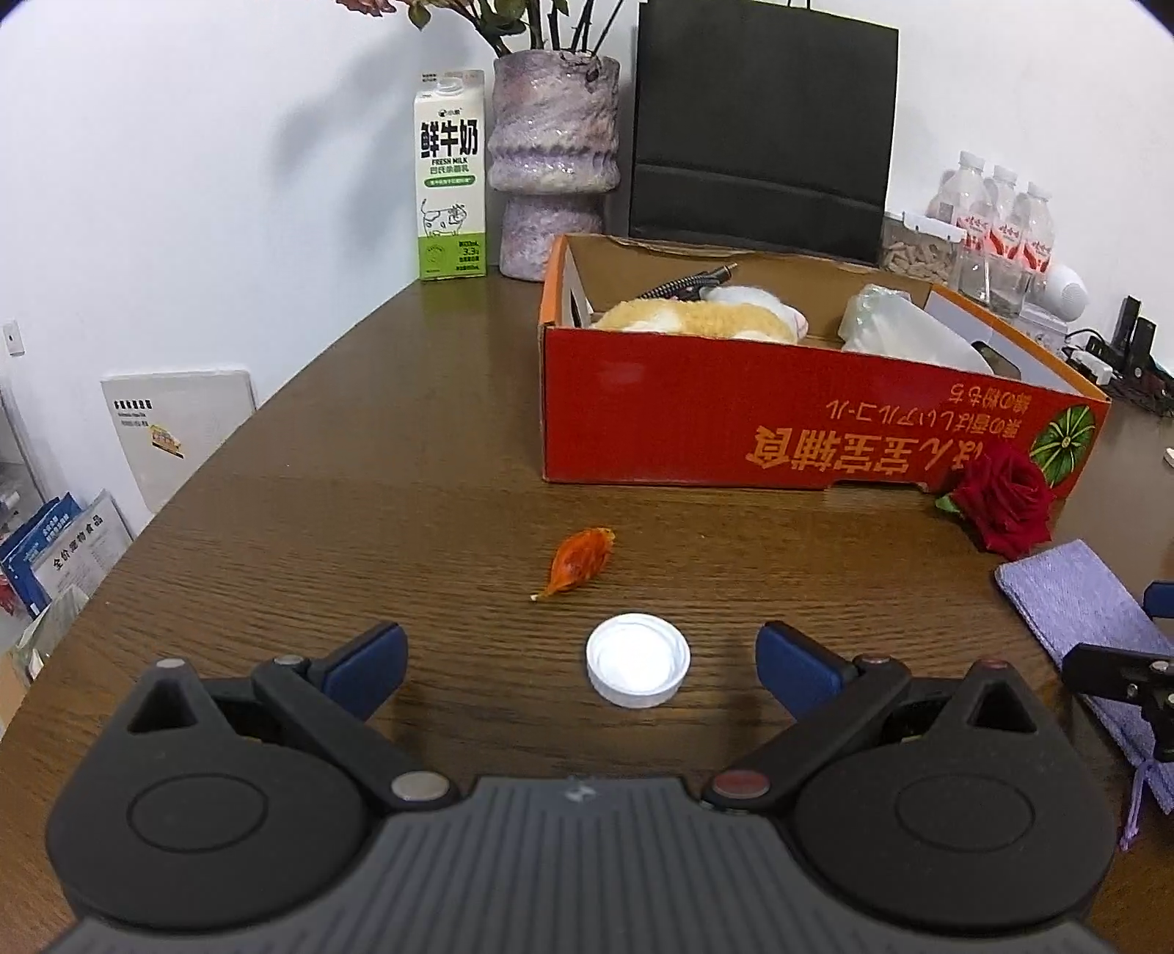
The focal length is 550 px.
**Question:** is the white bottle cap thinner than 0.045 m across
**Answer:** yes

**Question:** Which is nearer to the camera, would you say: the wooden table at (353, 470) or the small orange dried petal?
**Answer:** Of the wooden table and the small orange dried petal, the one in front from the camera's view is the small orange dried petal.

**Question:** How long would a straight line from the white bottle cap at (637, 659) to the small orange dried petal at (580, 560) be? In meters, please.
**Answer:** Taking depth into account, the white bottle cap and the small orange dried petal are 0.046 m apart.

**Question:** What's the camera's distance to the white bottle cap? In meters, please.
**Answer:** The estimated depth of the white bottle cap from the camera is 0.152 m.

